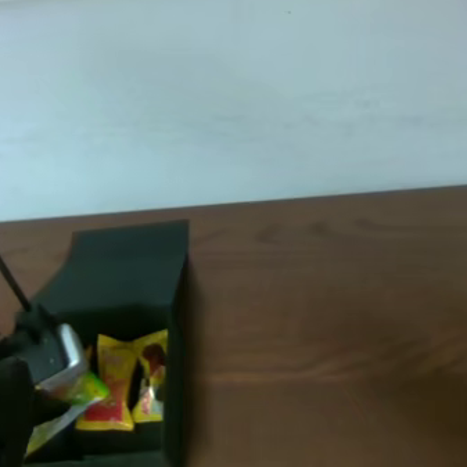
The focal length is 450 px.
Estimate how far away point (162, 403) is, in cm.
51.1
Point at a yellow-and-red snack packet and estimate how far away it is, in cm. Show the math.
Pixel: (148, 347)
Edge pixels: (149, 334), (149, 421)
Apparent size = 421 − 334 = 87 px
True size ≈ 10.4 cm
Distance from the camera = focal length × true size / apparent size = 450 × 10.4 / 87 = 53.8 cm
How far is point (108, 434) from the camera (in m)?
0.517
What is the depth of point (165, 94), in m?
0.700
